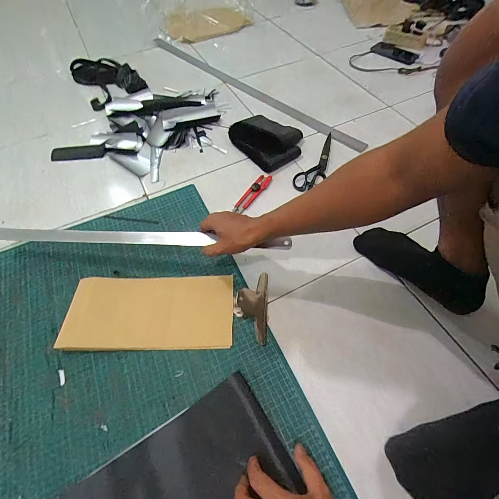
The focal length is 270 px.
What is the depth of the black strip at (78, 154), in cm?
78.0
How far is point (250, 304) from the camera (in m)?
0.51
